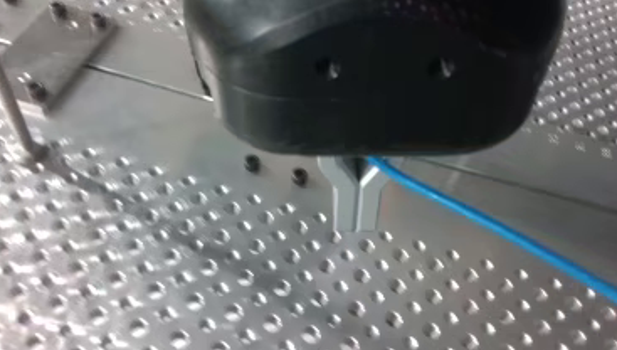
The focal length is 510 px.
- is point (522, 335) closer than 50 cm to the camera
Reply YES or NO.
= YES.
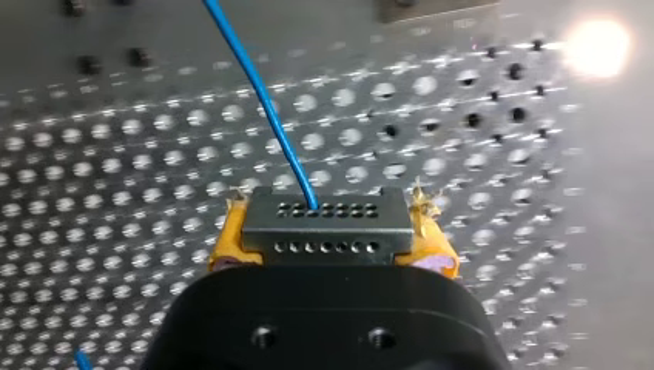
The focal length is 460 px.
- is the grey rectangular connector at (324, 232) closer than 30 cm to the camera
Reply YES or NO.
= YES.
